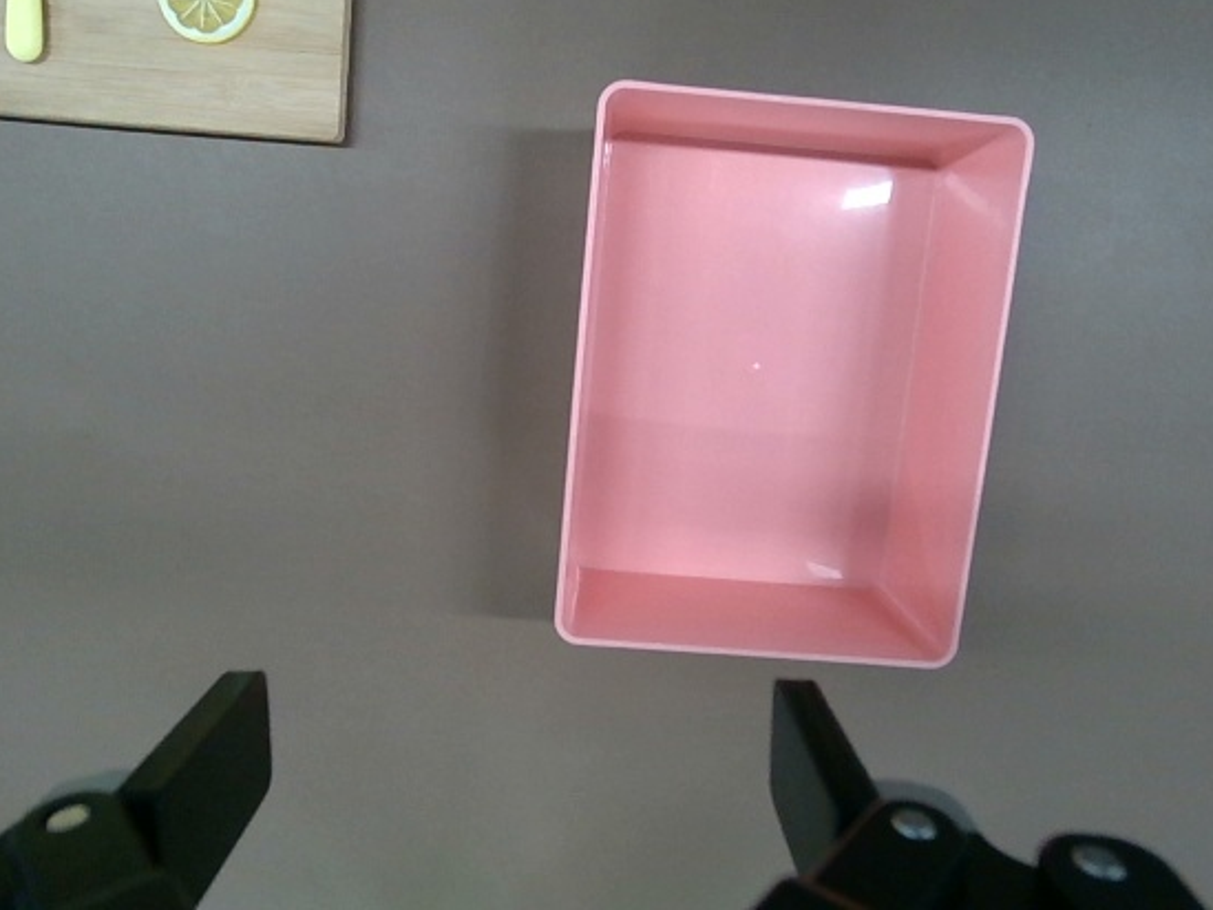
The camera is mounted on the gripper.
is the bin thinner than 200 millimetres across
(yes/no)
No.
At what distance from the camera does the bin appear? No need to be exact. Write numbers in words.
Four hundred ninety-three millimetres.
